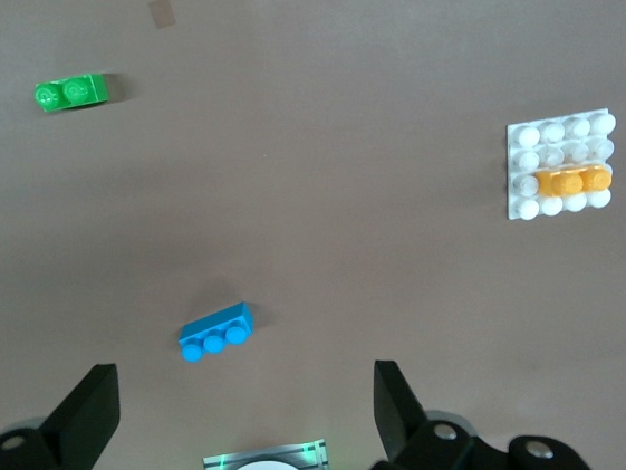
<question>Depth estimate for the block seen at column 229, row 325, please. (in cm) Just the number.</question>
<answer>56</answer>
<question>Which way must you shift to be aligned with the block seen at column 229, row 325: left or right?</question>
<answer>left</answer>
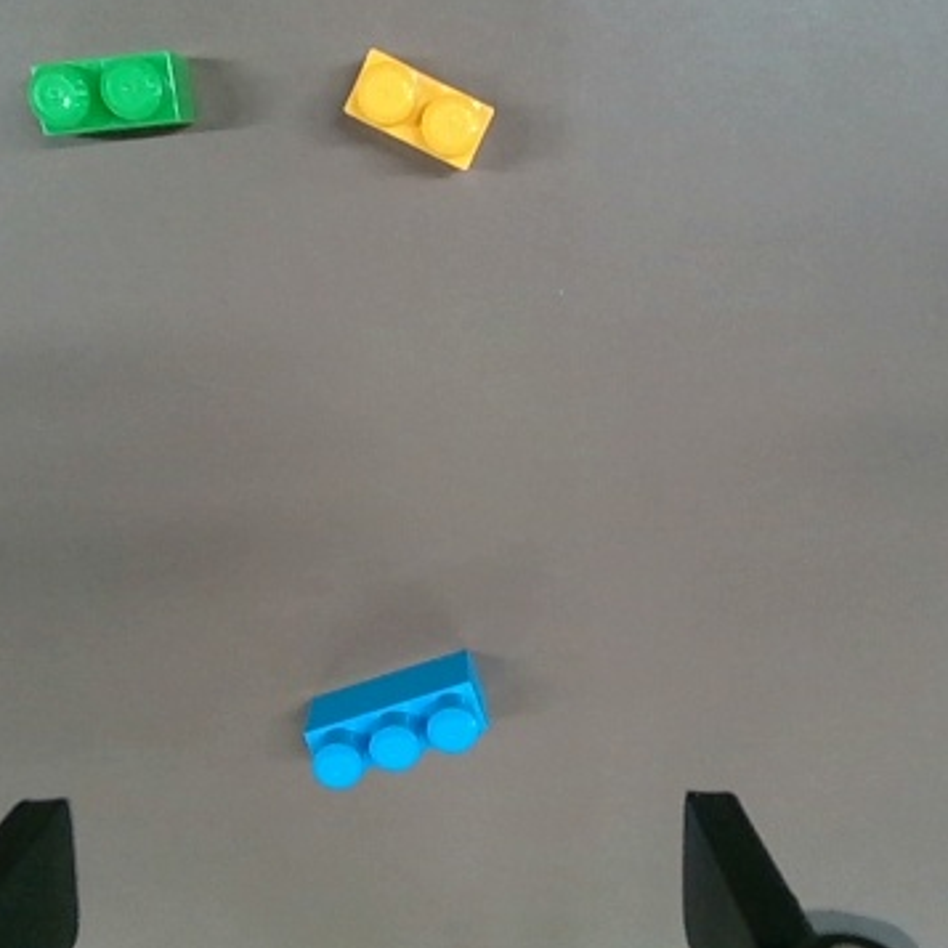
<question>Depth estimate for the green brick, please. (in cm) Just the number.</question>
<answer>45</answer>
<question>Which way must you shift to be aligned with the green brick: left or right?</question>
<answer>left</answer>
